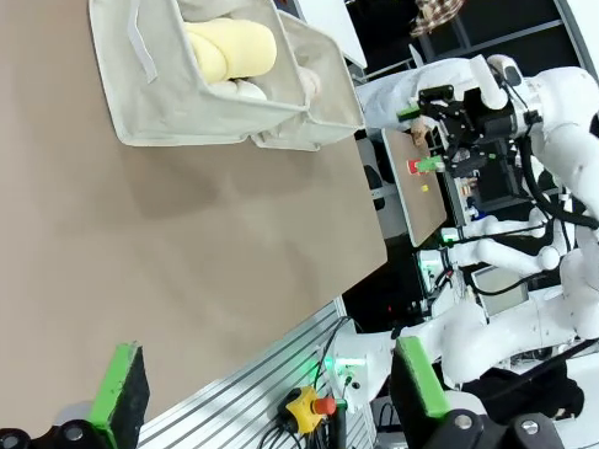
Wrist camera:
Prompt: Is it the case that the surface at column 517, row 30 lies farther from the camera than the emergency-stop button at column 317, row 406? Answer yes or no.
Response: Yes.

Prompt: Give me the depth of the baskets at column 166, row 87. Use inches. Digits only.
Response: 18.0

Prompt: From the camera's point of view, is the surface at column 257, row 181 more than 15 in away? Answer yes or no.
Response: Yes.

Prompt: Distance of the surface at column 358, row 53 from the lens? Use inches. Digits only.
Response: 65.6

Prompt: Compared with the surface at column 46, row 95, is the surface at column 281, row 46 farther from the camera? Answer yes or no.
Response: Yes.

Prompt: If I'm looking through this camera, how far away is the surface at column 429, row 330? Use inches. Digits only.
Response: 41.1

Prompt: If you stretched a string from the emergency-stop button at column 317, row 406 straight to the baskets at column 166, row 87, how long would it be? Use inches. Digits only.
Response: 27.4

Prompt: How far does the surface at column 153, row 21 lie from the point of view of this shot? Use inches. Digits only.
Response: 17.5

